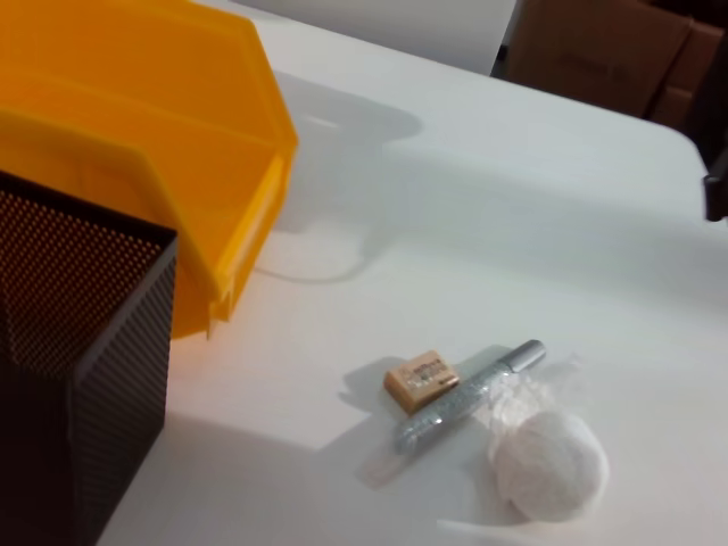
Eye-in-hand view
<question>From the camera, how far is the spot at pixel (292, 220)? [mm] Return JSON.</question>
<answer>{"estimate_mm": 439}</answer>
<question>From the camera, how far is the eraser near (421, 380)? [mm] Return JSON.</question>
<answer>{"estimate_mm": 343}</answer>
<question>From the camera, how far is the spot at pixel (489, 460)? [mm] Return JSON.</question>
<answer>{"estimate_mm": 326}</answer>
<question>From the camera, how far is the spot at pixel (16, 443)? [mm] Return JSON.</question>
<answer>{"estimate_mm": 207}</answer>
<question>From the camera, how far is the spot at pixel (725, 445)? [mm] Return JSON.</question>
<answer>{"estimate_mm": 373}</answer>
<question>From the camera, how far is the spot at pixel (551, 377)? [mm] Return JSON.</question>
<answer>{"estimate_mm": 381}</answer>
